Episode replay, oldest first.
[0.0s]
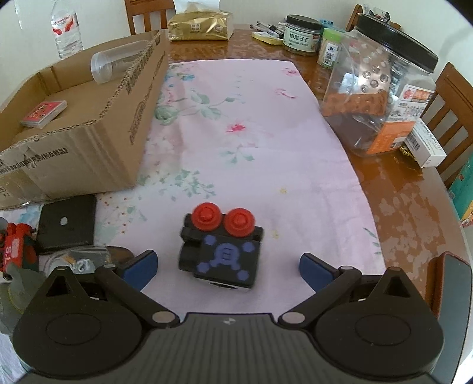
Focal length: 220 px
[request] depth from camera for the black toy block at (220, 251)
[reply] 12.6 cm.
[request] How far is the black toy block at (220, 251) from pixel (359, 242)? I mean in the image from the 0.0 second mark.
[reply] 11.7 cm.
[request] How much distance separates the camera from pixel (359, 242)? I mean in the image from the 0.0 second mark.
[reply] 15.6 cm.
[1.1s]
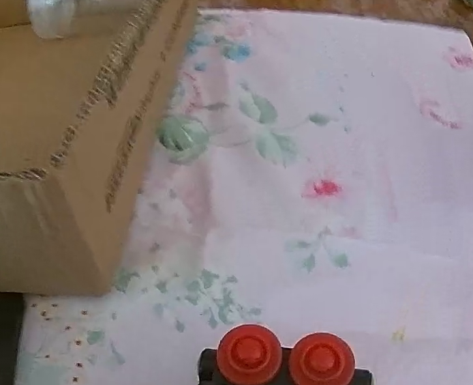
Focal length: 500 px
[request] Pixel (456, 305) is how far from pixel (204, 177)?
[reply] 13.8 cm.
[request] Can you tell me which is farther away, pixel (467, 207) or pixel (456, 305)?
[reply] Pixel (467, 207).
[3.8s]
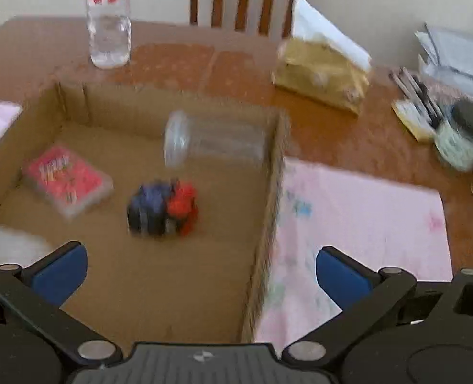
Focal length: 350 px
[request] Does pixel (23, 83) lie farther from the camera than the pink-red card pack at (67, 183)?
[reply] Yes.
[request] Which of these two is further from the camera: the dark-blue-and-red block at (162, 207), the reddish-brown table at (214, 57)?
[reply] The reddish-brown table.
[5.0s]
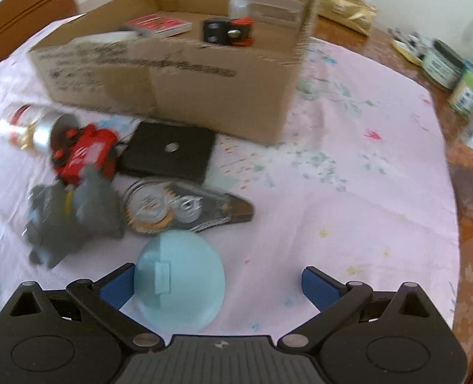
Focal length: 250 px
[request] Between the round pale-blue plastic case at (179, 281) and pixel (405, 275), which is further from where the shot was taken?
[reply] Pixel (405, 275).
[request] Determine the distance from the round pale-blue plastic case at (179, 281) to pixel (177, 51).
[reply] 13.3 cm.
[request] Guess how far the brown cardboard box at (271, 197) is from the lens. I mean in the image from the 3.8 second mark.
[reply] 27.3 cm.
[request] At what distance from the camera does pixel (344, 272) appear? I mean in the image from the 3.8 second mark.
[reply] 11.4 cm.
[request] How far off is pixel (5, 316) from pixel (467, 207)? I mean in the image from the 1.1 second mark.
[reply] 22.9 cm.
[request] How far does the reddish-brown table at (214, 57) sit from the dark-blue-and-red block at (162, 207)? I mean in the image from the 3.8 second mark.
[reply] 33.1 cm.
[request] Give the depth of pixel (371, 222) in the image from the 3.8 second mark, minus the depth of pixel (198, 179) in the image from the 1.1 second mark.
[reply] 8.8 cm.
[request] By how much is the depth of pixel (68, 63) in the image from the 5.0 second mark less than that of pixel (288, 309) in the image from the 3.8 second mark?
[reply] 12.1 cm.
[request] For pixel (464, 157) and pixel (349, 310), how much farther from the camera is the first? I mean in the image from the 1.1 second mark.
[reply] 6.2 cm.
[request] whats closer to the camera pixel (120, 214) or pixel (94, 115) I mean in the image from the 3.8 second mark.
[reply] Pixel (120, 214).
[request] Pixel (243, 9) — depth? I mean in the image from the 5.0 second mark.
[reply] 26.3 cm.
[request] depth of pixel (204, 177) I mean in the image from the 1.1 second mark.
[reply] 26.0 cm.
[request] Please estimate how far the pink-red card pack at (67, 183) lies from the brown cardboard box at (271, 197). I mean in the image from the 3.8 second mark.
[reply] 18.4 cm.
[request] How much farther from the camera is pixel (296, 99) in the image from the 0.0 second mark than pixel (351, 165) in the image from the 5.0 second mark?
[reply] 5.5 cm.
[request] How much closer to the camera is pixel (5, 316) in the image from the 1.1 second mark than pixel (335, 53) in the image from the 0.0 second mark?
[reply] 8.7 cm.
